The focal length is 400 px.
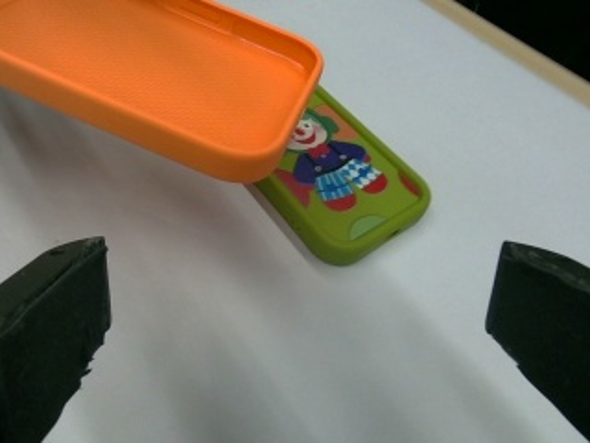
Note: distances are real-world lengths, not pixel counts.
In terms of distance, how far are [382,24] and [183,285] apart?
0.284m

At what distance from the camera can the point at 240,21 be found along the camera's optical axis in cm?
14.8

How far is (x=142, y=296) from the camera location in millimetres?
157

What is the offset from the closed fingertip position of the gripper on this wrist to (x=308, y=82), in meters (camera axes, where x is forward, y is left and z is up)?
(0.025, -0.006, 0.054)

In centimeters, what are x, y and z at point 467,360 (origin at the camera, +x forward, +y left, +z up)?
(17.4, -7.2, -5.8)

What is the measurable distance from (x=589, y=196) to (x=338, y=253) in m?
0.180

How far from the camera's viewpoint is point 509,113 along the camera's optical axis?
0.979 feet

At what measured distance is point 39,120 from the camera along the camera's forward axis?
7.73 inches

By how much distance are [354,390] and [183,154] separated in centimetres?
11.0

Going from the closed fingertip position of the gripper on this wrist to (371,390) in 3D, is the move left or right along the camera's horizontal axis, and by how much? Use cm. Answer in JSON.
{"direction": "right", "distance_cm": 3.1}

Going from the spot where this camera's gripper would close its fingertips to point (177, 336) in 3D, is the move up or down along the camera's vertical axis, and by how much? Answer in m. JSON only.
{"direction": "down", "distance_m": 0.038}

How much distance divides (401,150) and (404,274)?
86 millimetres

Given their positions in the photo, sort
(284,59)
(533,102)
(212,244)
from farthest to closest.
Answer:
(533,102) > (212,244) > (284,59)

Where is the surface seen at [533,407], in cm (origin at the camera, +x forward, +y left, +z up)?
(16.9, -9.5, -7.4)

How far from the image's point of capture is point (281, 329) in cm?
16.3

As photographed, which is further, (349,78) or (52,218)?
(349,78)

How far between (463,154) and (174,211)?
18.1 centimetres

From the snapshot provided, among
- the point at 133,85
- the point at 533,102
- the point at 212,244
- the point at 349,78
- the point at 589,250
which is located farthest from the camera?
the point at 533,102

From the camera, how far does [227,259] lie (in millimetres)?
176

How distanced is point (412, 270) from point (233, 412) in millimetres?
105

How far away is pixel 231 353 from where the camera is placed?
0.500 feet

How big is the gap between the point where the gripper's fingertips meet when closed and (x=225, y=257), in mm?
70

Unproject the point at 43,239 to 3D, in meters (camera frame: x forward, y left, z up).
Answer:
(0.161, 0.107, -0.008)

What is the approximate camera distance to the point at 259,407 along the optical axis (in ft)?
0.472

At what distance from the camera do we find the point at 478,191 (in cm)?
24.0

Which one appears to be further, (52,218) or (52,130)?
(52,130)

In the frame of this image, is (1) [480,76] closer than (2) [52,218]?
No
